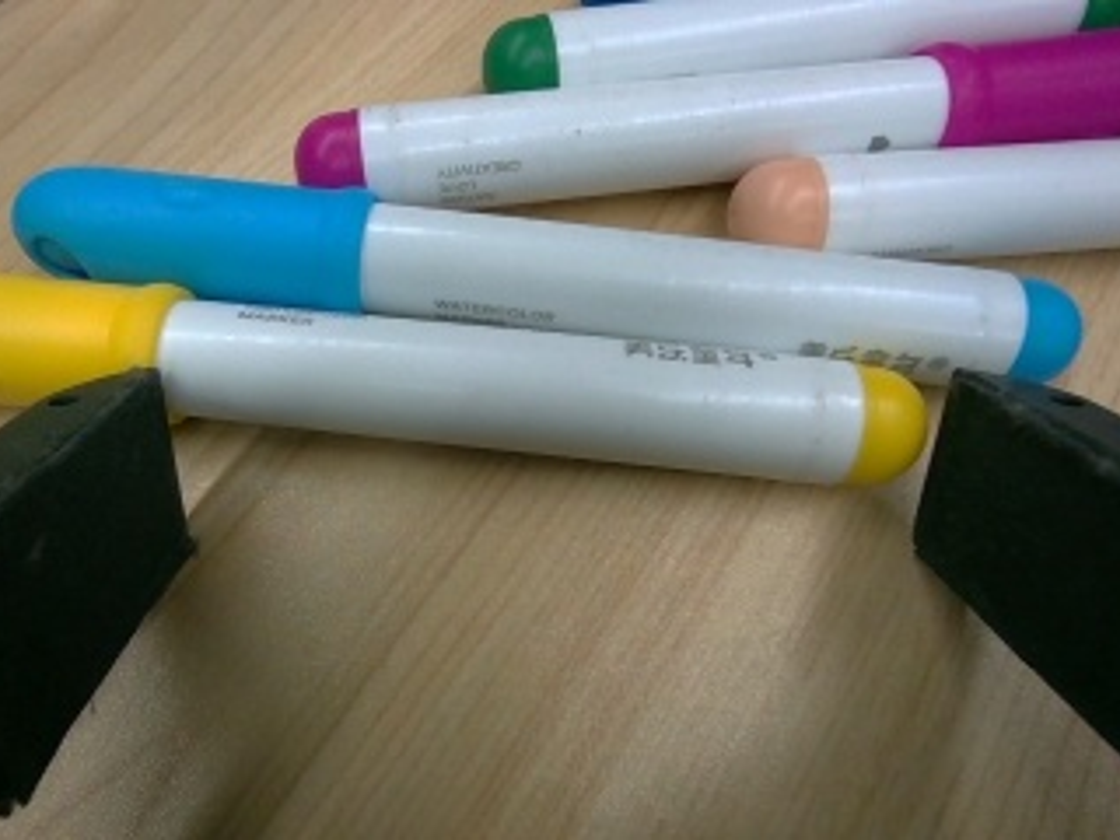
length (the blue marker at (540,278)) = 13 centimetres
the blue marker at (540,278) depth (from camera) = 9 centimetres
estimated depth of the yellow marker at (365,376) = 9 centimetres
